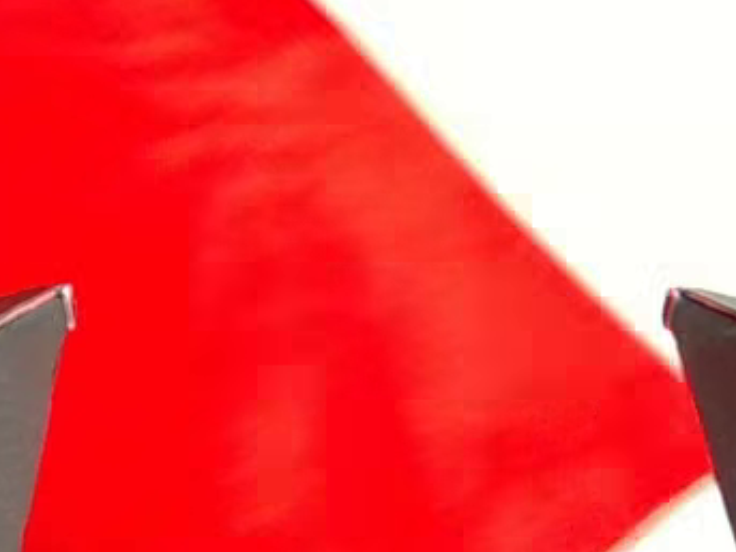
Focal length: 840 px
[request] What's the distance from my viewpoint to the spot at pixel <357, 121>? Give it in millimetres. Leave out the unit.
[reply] 241
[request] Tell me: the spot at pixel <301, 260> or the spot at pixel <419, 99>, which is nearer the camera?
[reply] spot at pixel <301, 260>
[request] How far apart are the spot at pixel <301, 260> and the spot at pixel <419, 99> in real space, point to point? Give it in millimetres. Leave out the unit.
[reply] 69
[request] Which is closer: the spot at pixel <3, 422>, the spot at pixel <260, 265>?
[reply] spot at pixel <3, 422>
